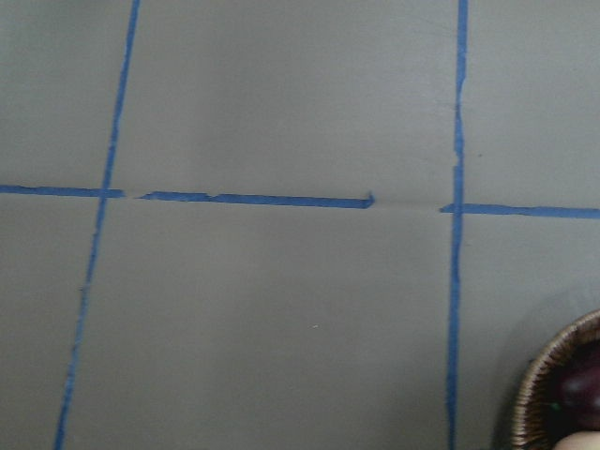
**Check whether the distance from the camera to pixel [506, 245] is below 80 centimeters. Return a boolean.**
True

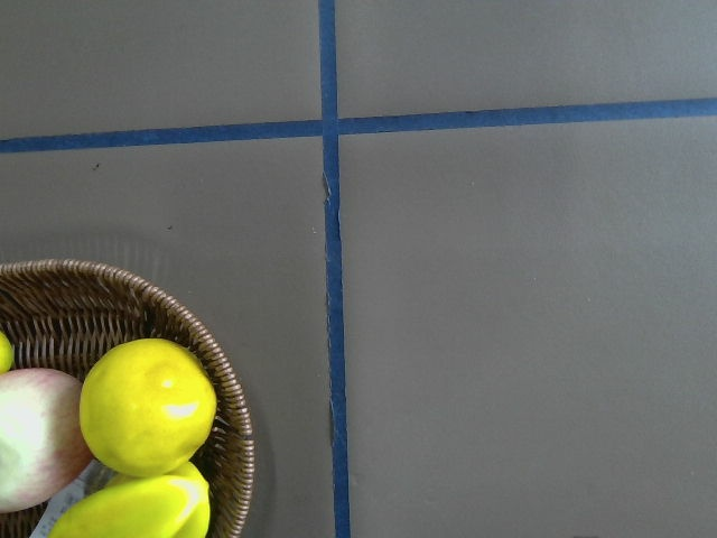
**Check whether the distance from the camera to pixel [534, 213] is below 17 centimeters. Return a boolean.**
False

